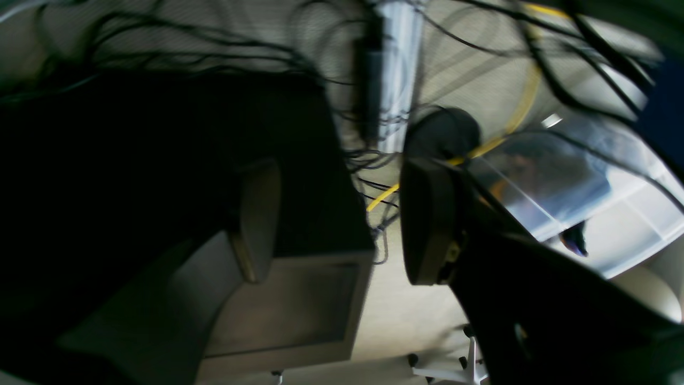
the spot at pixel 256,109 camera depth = 326 millimetres
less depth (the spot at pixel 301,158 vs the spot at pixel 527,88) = The spot at pixel 301,158
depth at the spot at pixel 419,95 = 405 millimetres
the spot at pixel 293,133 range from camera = 309 millimetres
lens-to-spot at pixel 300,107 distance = 340 millimetres
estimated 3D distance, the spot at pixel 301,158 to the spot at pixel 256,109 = 89 millimetres
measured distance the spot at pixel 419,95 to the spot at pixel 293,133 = 199 millimetres
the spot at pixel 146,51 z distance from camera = 334 millimetres
